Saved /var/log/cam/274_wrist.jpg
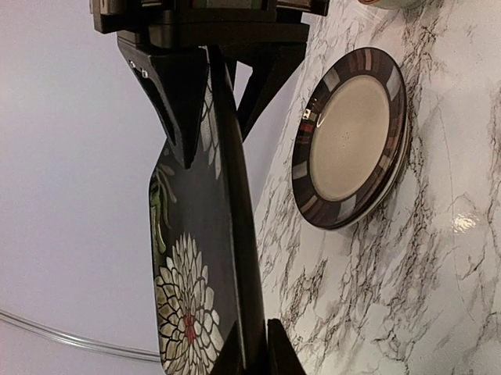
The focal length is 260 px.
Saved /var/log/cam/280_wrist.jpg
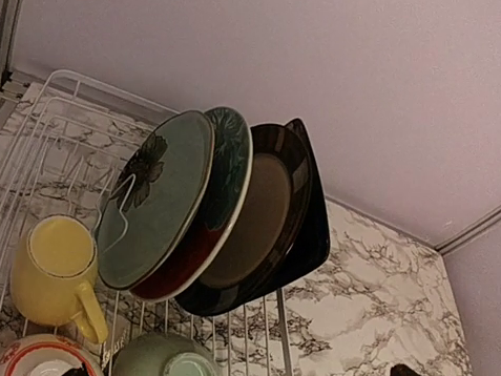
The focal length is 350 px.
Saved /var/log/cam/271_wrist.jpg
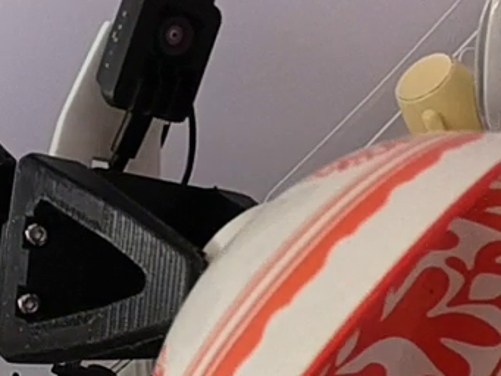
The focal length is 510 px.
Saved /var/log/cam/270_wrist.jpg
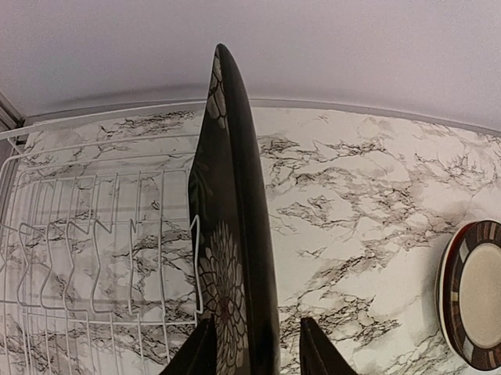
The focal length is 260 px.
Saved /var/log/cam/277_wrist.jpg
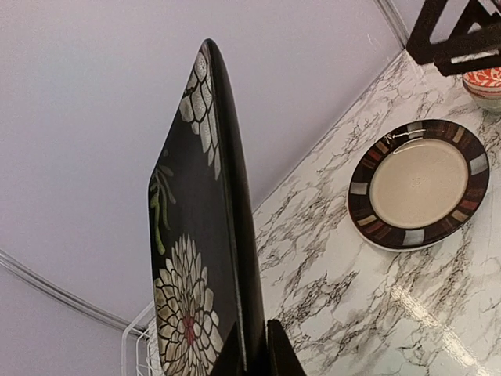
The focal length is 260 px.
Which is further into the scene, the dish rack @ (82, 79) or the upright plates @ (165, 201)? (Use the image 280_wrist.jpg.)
The dish rack
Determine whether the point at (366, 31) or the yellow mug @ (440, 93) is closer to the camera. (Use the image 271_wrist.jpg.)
The yellow mug @ (440, 93)
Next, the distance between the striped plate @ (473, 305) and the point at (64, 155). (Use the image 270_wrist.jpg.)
62.4cm
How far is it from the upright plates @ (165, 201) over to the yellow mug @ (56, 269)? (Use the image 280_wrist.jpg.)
11.5cm
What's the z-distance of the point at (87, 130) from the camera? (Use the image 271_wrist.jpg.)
19.0cm
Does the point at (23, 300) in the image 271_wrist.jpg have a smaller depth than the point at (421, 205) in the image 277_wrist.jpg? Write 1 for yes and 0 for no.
1
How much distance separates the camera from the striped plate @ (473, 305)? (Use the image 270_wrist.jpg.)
25.8cm
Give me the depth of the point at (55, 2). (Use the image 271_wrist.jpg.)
48.9cm
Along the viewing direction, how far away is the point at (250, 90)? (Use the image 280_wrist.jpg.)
55.9cm
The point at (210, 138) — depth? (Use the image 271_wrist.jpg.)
58.6cm
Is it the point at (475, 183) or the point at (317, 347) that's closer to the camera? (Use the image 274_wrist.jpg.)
The point at (475, 183)
